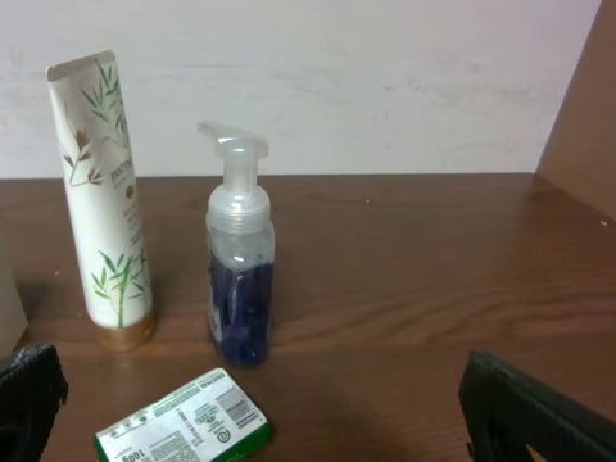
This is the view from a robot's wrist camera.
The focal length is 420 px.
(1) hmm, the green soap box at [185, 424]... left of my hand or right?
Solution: left
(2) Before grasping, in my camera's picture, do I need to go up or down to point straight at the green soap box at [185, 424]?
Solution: down
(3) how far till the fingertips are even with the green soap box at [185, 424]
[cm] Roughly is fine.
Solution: 10 centimeters
